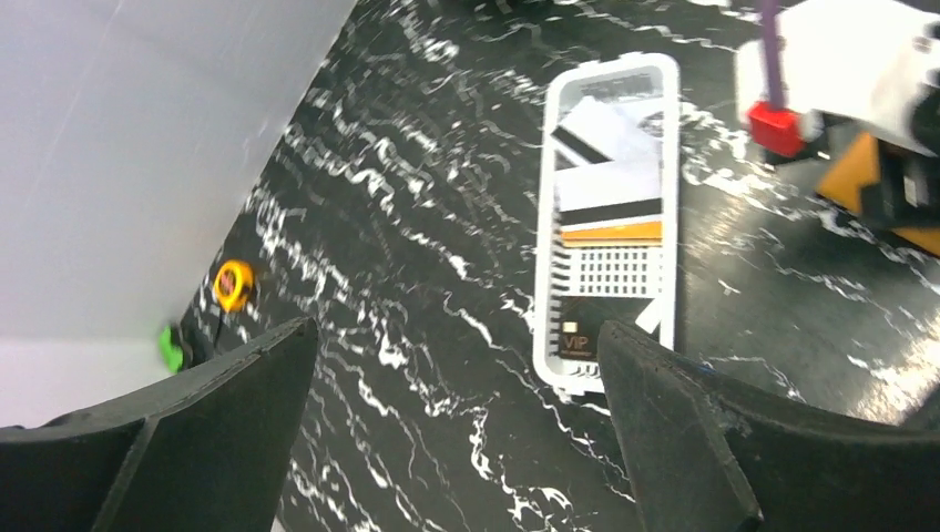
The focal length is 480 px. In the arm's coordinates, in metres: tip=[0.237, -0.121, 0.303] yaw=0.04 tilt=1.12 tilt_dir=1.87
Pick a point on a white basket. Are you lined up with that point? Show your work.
White basket: at (612, 272)
Where the gripper would land if it went straight down: (626, 345)
Gap right in the image ≈ -0.007 m
Gap up in the image ≈ 0.063 m
Image right, in the arm's axes = (cos(yaw), sin(yaw)) = (cos(0.04), sin(0.04)) = (0.999, 0.040)
Image up, in the arm's axes = (-sin(yaw), cos(yaw)) = (-0.040, 0.999)
Move = gap right · image right + gap up · image up = -0.007 · (0.999, 0.040) + 0.063 · (-0.040, 0.999) = (-0.010, 0.063) m
New position = tip + move = (0.237, -0.121) + (-0.010, 0.063) = (0.227, -0.058) m
Distance to move = √((-0.010)² + 0.063²) = 0.064 m
Lined up (within 0.02 m)? 0.064 ≥ 0.02, so no
